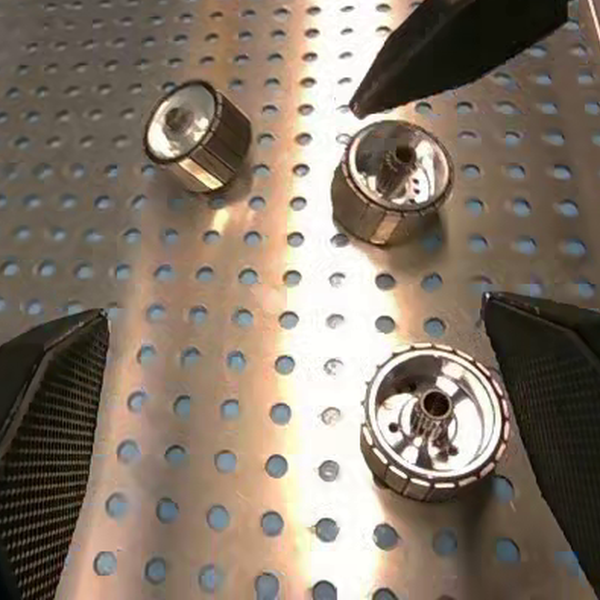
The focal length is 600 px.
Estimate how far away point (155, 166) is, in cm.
29.9
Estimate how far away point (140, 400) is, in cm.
24.1
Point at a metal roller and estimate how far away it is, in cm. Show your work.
Location: (196, 135)
Edge pixels: (157, 103), (238, 168)
Apparent size = √((238 - 157)² + (168 - 103)²) = 104 px
Actual size ≈ 5.1 cm
Depth = focal length × actual size / apparent size = 600 × 5.1 / 104 = 29.4 cm
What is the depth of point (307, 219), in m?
0.27
